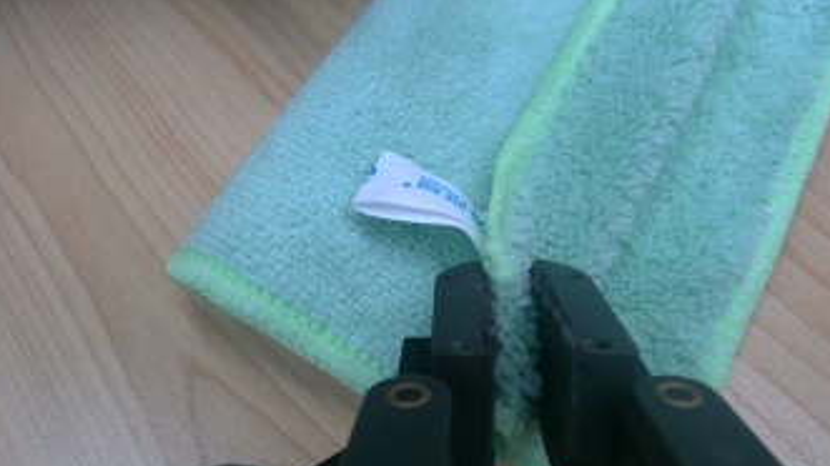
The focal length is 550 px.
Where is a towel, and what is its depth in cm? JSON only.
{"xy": [615, 101], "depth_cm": 12.8}
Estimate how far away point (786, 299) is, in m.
0.123
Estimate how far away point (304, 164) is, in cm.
12.7
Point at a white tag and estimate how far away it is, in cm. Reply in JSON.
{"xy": [404, 194], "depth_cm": 11.4}
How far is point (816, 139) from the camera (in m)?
0.128
